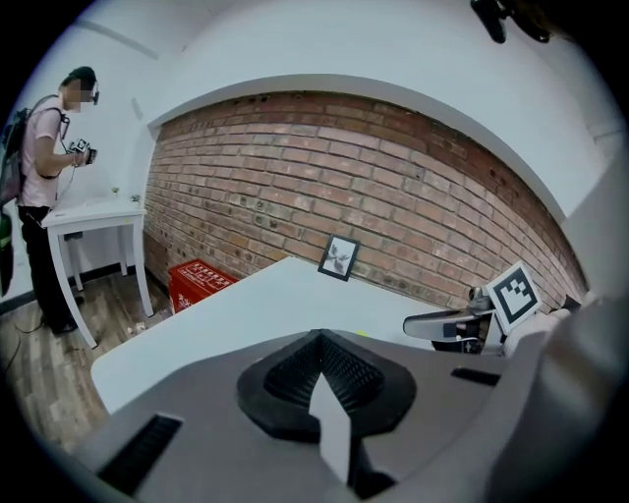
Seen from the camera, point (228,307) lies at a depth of twenty-three centimetres.
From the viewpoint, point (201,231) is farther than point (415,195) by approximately twenty-five centimetres.
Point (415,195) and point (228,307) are sixty-three centimetres apart.
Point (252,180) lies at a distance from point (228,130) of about thirty-six centimetres.
